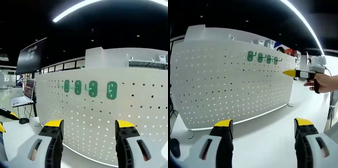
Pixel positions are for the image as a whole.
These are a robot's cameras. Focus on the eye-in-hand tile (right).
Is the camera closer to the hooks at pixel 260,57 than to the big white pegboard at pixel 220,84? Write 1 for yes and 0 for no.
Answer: 0
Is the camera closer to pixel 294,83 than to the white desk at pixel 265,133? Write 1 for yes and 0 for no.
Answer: 0
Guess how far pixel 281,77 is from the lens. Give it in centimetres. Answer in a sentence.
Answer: The distance between the lens and pixel 281,77 is 42.6 cm.
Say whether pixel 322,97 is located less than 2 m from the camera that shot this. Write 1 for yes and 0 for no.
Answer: 1
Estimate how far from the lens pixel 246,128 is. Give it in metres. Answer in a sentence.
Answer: Pixel 246,128 appears at a camera distance of 0.305 m.
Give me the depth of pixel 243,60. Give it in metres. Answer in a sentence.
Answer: Seen from the camera, pixel 243,60 lies at a depth of 0.284 m.
